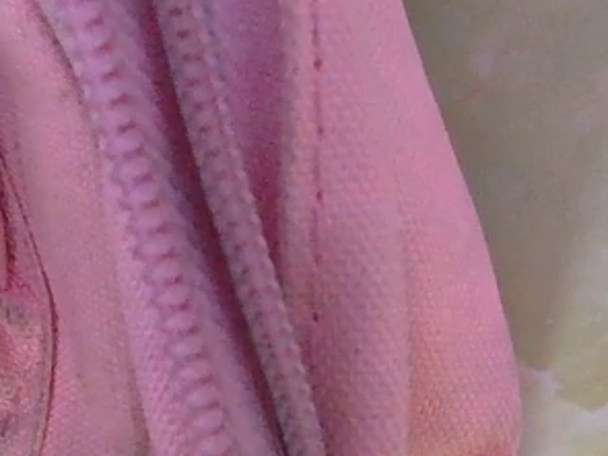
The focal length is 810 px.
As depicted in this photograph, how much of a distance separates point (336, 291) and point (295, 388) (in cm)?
1.1

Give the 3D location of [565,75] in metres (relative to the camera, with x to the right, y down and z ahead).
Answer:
(0.031, -0.018, 0.098)

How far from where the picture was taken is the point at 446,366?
9.4 centimetres

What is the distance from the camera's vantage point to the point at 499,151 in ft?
0.34

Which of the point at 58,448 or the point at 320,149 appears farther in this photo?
the point at 58,448

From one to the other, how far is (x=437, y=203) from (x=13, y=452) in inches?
2.60

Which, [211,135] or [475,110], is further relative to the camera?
[475,110]

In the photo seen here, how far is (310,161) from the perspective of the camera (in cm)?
7.7

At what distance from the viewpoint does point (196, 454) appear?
65 mm

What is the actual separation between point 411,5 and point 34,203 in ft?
0.18

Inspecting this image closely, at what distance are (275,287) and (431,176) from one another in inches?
1.39

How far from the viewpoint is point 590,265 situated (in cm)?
9.9

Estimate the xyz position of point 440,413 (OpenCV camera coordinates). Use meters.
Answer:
(0.016, 0.022, 0.094)

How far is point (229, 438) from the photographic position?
0.07m

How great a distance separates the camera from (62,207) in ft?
0.33

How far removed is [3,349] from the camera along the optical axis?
0.10m

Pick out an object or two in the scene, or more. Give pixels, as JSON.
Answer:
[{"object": "pink zip band", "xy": [215, 308]}]
